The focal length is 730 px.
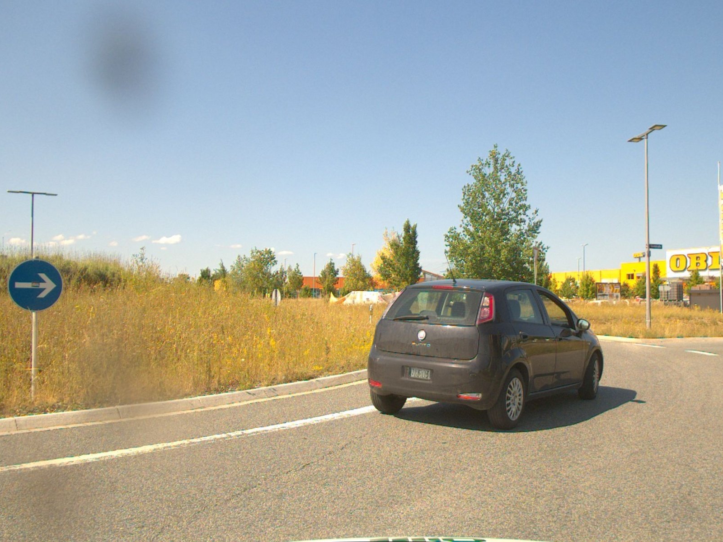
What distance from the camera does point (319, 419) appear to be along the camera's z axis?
25.6 ft

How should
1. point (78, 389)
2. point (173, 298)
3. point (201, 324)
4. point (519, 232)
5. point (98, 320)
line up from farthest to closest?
point (519, 232) > point (173, 298) > point (201, 324) > point (98, 320) > point (78, 389)

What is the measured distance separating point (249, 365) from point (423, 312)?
395 cm

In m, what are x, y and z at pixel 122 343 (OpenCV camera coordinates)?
(-3.61, 1.05, 11.19)

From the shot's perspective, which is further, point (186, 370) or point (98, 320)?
point (98, 320)

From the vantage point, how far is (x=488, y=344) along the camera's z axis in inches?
277

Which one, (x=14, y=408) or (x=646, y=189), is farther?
(x=646, y=189)

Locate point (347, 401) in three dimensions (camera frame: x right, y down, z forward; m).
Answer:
(-0.17, 1.52, 8.95)

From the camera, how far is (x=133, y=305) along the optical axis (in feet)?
48.1

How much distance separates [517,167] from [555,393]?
42.5 meters

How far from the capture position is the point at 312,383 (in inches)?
396

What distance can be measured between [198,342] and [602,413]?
21.6ft

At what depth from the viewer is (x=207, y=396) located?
342 inches

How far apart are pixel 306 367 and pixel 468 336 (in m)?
4.23

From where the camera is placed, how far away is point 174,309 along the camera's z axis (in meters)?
13.7

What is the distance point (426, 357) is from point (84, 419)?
363cm

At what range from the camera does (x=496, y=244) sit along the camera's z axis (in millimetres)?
48426

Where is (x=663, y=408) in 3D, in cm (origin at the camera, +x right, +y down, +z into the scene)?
(359, 156, 854)

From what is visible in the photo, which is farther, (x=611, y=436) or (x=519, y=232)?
(x=519, y=232)

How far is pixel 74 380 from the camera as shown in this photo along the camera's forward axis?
28.2ft

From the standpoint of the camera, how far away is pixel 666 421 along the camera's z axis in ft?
25.5

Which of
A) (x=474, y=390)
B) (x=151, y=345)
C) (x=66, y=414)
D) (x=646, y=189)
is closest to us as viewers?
(x=474, y=390)

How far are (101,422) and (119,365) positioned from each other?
1.61m
